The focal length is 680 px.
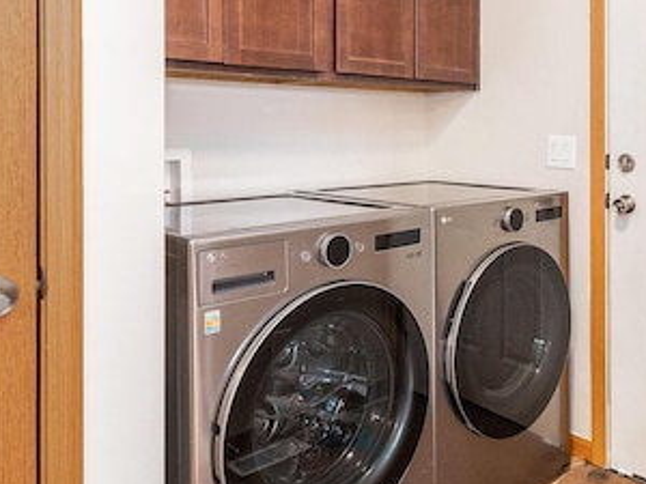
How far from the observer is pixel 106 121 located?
136 cm

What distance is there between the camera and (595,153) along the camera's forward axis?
226cm

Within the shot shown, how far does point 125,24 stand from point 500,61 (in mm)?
1619

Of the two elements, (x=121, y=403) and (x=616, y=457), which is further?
(x=616, y=457)

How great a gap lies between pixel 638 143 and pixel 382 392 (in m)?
1.19

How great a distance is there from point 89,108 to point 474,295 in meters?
1.20

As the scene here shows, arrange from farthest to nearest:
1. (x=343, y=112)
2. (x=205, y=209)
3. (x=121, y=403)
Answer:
(x=343, y=112), (x=205, y=209), (x=121, y=403)

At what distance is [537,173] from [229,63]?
121 centimetres

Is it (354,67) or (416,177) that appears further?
(416,177)

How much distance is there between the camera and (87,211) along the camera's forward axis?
136cm

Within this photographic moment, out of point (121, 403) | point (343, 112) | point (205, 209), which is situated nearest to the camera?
point (121, 403)

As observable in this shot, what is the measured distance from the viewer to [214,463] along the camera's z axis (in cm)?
156

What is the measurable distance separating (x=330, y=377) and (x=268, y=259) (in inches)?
14.7

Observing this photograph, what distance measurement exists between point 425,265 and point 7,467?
3.38 ft

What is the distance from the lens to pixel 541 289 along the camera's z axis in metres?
2.29

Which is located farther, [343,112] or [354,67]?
[343,112]

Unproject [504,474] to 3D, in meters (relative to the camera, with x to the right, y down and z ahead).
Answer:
(0.59, 0.74, 2.21)

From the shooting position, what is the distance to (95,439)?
1.43 metres

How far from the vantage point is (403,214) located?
6.02 ft

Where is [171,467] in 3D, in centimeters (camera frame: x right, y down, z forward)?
(-31, 47, 161)

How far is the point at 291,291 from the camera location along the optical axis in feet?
5.37

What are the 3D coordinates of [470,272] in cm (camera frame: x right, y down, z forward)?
(45, 9, 204)

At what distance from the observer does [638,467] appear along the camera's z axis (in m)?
2.33
